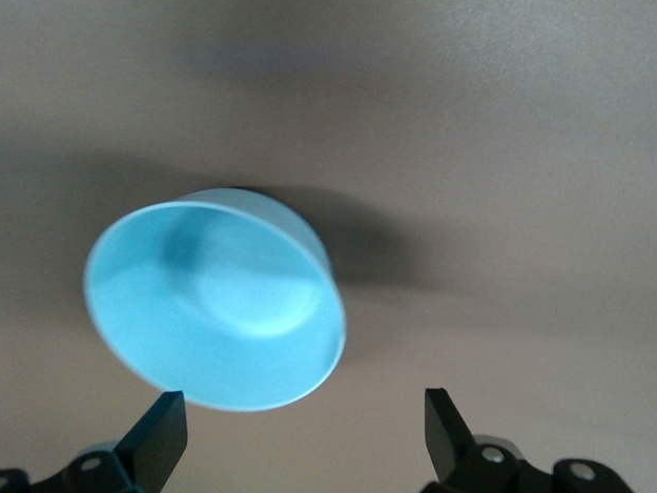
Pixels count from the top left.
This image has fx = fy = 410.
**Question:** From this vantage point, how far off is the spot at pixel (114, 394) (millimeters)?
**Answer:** 282mm.

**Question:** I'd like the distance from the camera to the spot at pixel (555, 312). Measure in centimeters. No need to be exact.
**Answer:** 21cm.

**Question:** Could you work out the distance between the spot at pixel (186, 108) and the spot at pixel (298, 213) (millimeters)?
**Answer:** 71mm.

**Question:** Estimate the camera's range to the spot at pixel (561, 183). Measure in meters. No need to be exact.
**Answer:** 0.18m.

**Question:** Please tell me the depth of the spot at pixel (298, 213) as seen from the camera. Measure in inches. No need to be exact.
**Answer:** 8in.

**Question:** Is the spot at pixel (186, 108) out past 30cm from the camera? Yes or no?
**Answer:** No.

